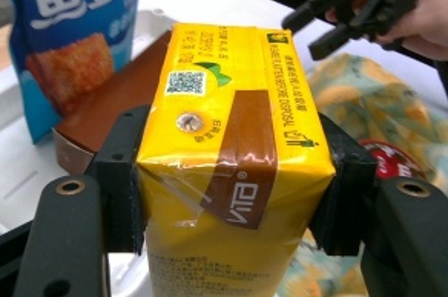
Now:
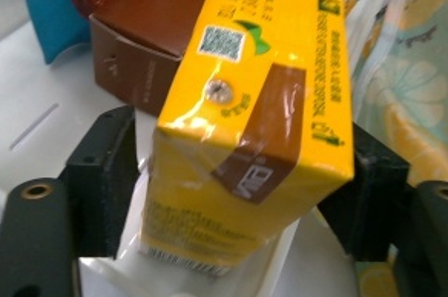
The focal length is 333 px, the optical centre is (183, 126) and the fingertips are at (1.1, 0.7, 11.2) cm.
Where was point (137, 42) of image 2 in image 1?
[79, 146]
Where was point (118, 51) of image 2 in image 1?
[68, 149]
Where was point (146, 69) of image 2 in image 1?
[84, 161]
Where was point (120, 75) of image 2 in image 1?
[70, 162]
